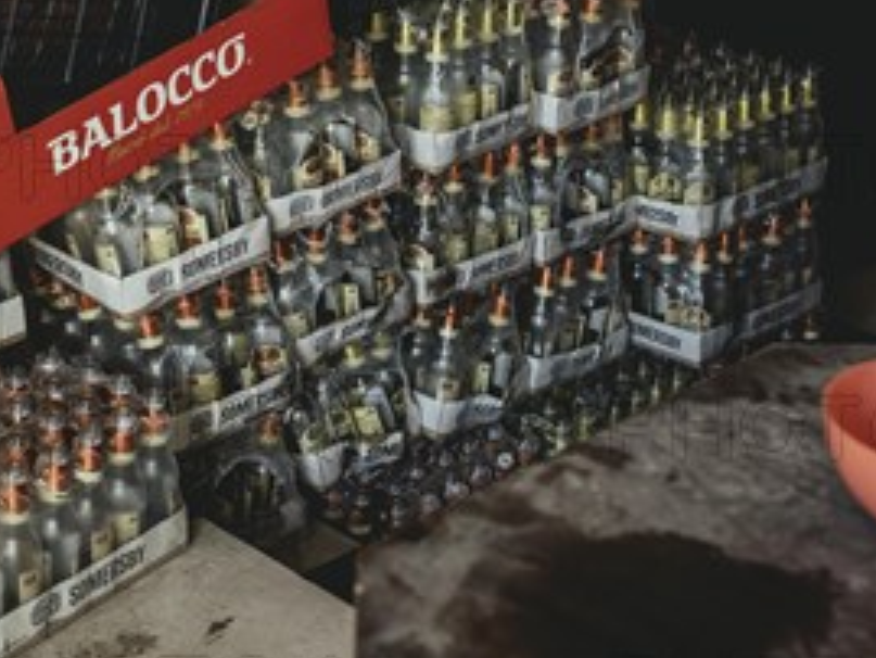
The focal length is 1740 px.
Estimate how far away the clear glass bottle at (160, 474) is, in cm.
300.3
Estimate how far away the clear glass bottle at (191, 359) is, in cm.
323.0
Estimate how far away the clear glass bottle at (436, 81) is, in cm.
334.8
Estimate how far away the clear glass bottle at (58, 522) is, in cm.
283.0
